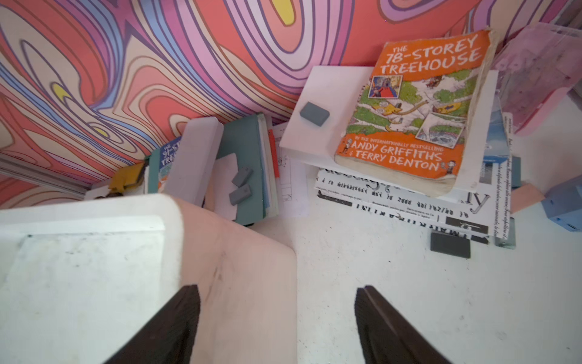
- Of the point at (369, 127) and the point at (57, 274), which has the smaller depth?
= point at (57, 274)
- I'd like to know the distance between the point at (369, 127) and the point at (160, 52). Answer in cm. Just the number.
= 36.5
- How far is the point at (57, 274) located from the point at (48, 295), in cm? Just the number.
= 1.7
